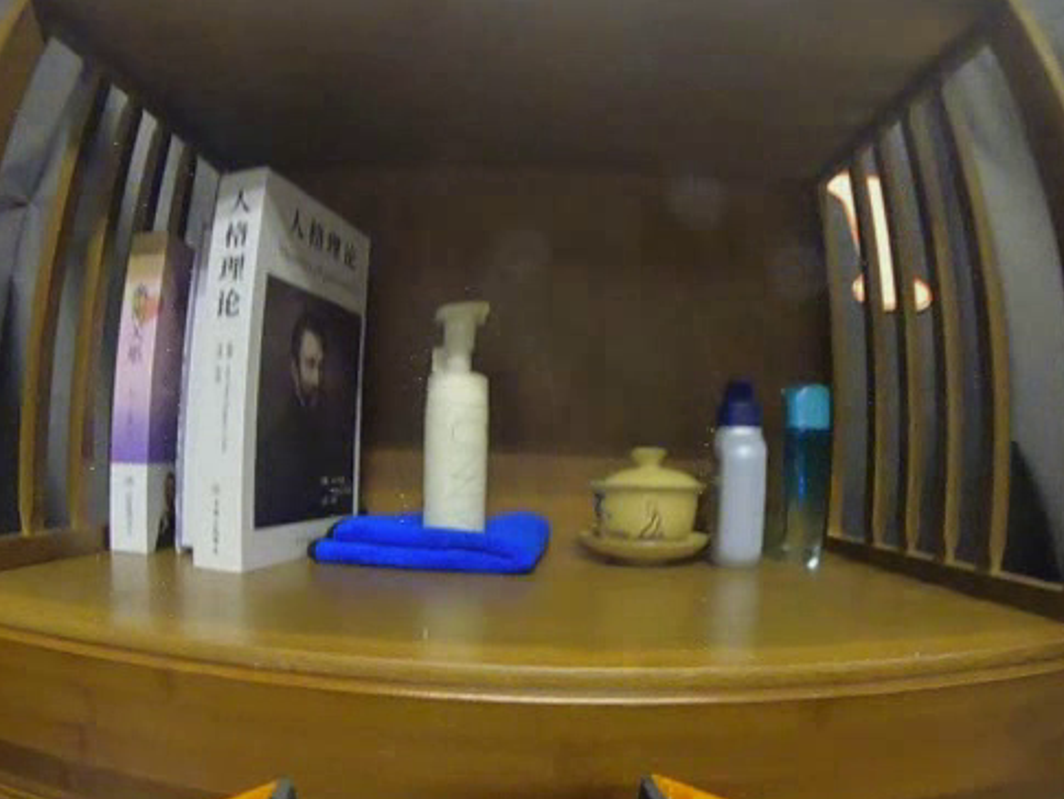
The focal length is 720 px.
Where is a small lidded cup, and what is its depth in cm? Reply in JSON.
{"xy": [650, 505], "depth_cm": 45.4}
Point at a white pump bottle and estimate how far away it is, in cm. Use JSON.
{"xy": [455, 415], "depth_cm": 48.6}
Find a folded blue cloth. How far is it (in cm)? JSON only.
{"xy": [431, 543], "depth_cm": 44.2}
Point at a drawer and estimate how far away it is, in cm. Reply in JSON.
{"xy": [494, 786], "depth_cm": 22.6}
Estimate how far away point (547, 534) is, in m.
0.544
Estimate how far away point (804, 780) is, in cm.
21.8
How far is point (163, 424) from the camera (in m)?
0.440
